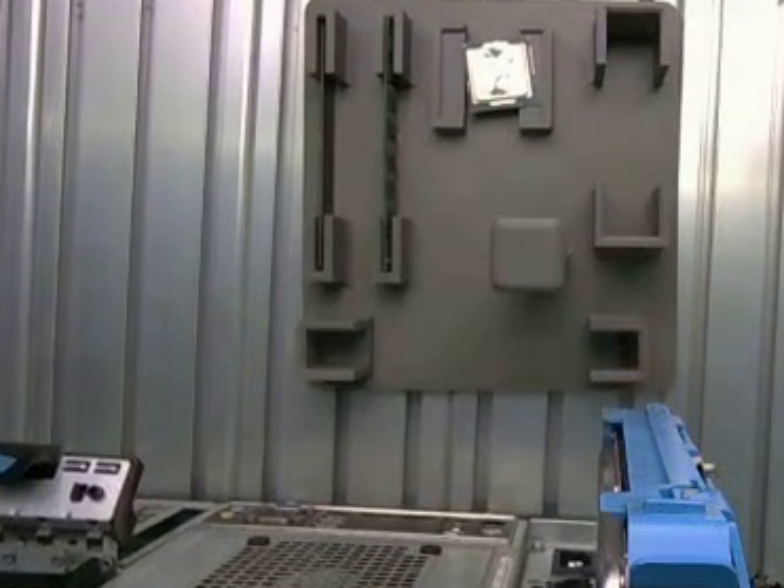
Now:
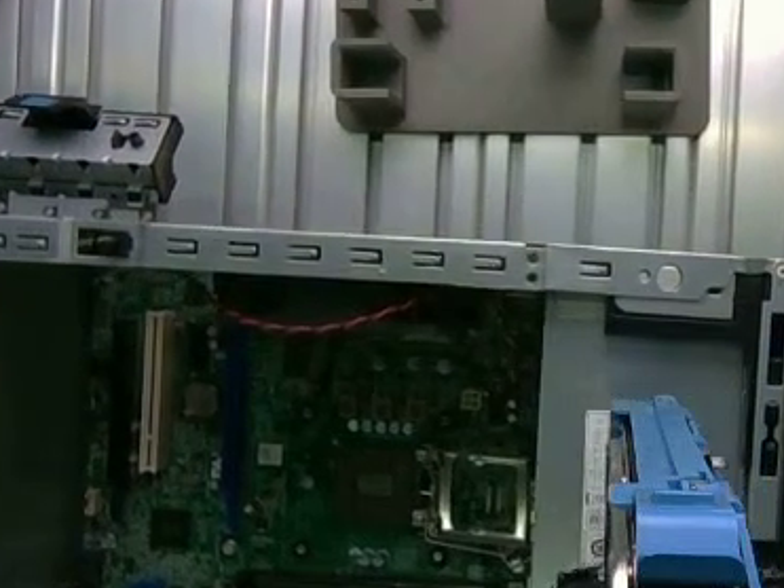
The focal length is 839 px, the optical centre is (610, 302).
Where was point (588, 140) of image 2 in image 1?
[555, 396]
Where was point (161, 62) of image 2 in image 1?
[129, 319]
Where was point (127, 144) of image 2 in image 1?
[87, 497]
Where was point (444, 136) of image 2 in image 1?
[412, 393]
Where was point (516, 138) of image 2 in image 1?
[484, 394]
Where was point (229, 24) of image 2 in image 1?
[196, 281]
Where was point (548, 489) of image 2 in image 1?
out of view
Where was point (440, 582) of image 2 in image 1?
out of view
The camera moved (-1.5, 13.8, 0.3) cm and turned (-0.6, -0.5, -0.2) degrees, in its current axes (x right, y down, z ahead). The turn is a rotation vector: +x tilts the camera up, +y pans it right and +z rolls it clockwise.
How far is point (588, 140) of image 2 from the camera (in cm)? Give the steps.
In image 1: (555, 396)
Lens distortion: small
Without the rotation = (555, 396) rotated by (0.6, 0.5, 0.2) degrees = (562, 387)
Disparity in y = 387 − 140 = 247 px
Pixels from centre = 387 − 302 = 85 px
Depth = (focal length × move down − pixels from centre × move ahead) / disparity = (839 × 13.8 − 85 × 0.3) / 247 = (11578.2 − 25.5) / 247 = 11552.7 / 247 = 46.8 cm
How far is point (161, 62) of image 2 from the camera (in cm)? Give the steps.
In image 1: (129, 319)
Lens distortion: small
Without the rotation = (129, 319) rotated by (0.6, 0.5, 0.2) degrees = (139, 308)
Disparity in y = 308 − 62 = 246 px
Pixels from centre = 308 − 302 = 6 px
Depth = (focal length × move down − pixels from centre × move ahead) / disparity = (839 × 13.8 − 6 × 0.3) / 246 = (11578.2 − 1.8) / 246 = 11576.4 / 246 = 47.1 cm
